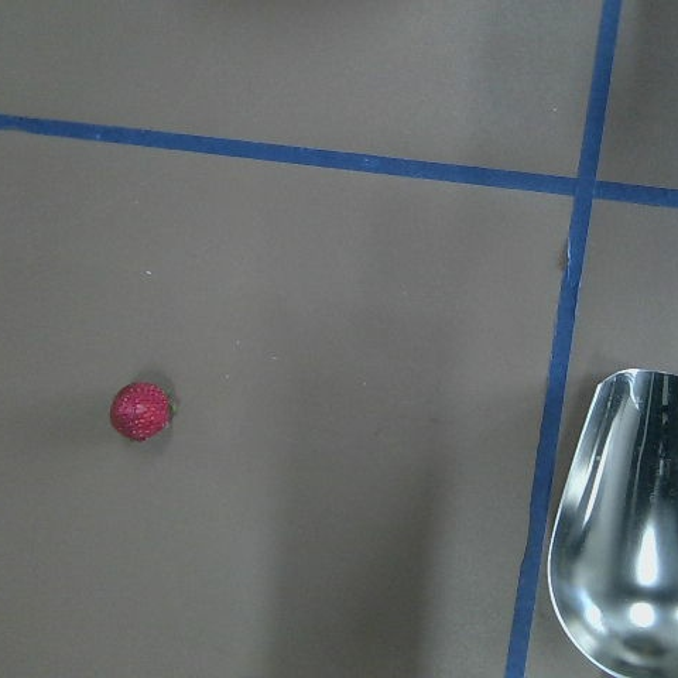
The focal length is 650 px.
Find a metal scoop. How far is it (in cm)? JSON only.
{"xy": [654, 547], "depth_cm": 32.6}
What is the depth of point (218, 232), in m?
0.377
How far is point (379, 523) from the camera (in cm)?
35.7
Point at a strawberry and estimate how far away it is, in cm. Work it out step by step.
Location: (143, 406)
Edge pixels: (141, 383), (141, 439)
Span in pixels = 439 − 383 = 56 px
Actual span ≈ 3.1 cm
Distance from the camera = focal length × actual span ÷ span in pixels = 650 × 3.1 ÷ 56 = 36.0 cm
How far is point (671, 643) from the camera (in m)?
0.317
